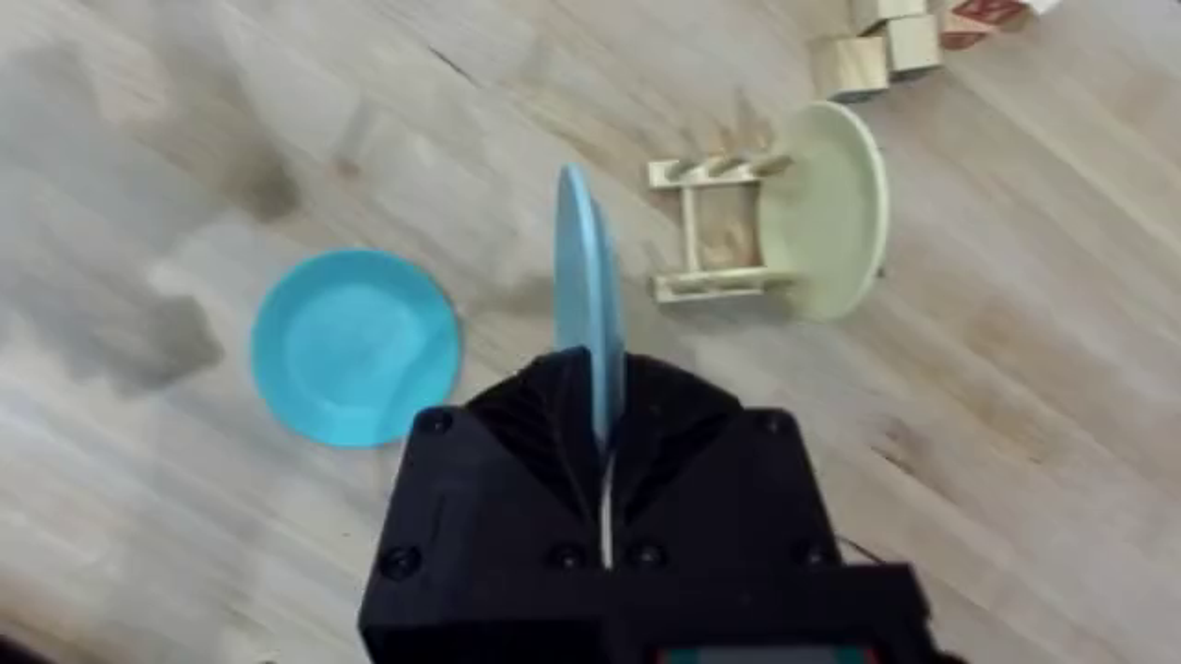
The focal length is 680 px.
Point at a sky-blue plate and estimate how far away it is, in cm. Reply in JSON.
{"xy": [355, 338], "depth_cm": 38.7}
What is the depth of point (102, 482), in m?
0.38
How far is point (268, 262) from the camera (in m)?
0.38
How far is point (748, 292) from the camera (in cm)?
40.5
